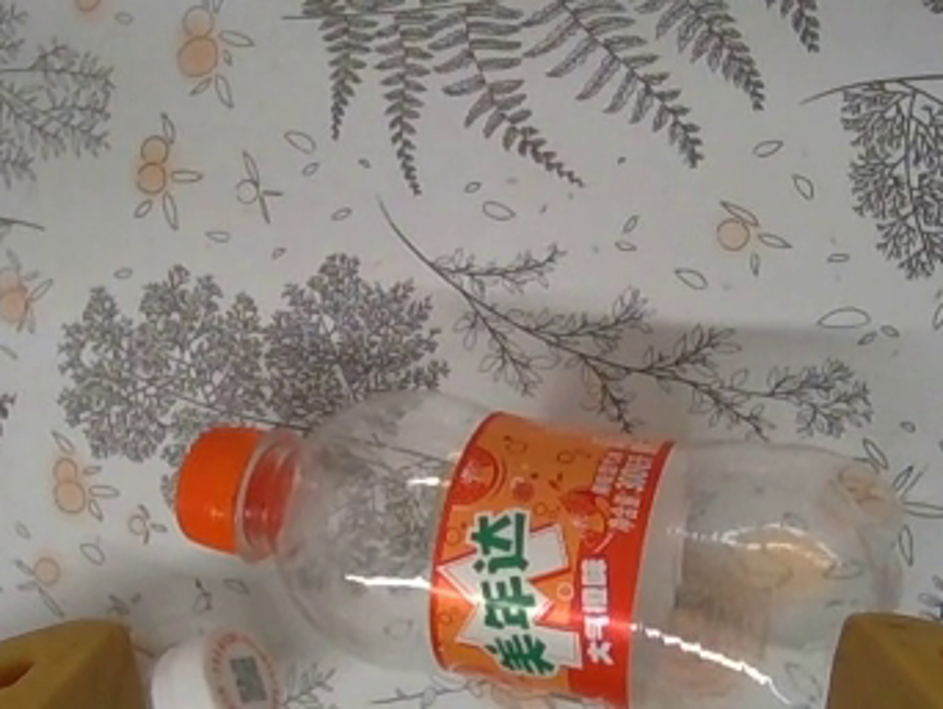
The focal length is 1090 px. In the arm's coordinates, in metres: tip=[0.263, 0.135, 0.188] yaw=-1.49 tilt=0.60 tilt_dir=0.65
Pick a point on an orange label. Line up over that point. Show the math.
Orange label: at (547, 506)
Spot straight below the gripper: (720, 461)
Error right in the image ≈ -0.030 m
Error up in the image ≈ -0.007 m
Image right, in the arm's axes = (cos(yaw), sin(yaw)) = (cos(-1.49), sin(-1.49)) = (0.081, -0.997)
Image up, in the arm's axes = (-sin(yaw), cos(yaw)) = (0.997, 0.081)
Move = error right × image right + error up × image up = -0.030 × (0.081, -0.997) + (-0.007) × (0.997, 0.081) = (-0.009, 0.029) m
Goal = tip + move = (0.263, 0.135) + (-0.009, 0.029) = (0.254, 0.164) m
Distance to move = √((-0.009)² + 0.029²) = 0.030 m
Already lined up (within 0.02 m)? 0.030 ≥ 0.02, so no
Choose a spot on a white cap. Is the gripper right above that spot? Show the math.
White cap: at (216, 685)
Spot straight below the gripper: (720, 461)
Error right in the image ≈ -0.116 m
Error up in the image ≈ -0.056 m
Image right, in the arm's axes = (cos(yaw), sin(yaw)) = (cos(-1.49), sin(-1.49)) = (0.081, -0.997)
Image up, in the arm's axes = (-sin(yaw), cos(yaw)) = (0.997, 0.081)
Move = error right × image right + error up × image up = -0.116 × (0.081, -0.997) + (-0.056) × (0.997, 0.081) = (-0.065, 0.111) m
Goal = tip + move = (0.263, 0.135) + (-0.065, 0.111) = (0.198, 0.246) m
Distance to move = √((-0.065)² + 0.111²) = 0.129 m
Lined up (within 0.02 m)? 0.129 ≥ 0.02, so no
